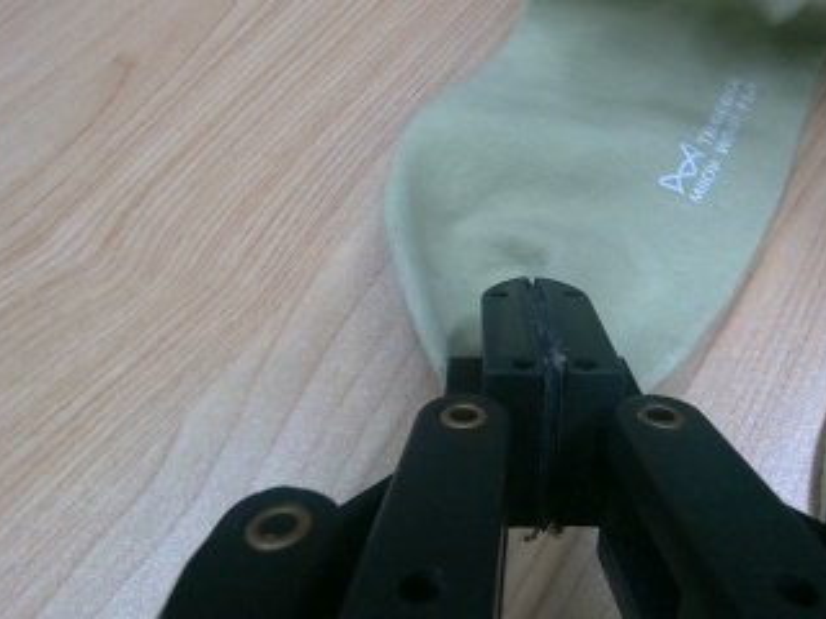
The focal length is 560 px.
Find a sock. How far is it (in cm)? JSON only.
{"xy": [592, 163], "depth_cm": 11.7}
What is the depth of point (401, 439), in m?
0.109
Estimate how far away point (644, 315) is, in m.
0.100
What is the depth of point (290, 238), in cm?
13.0
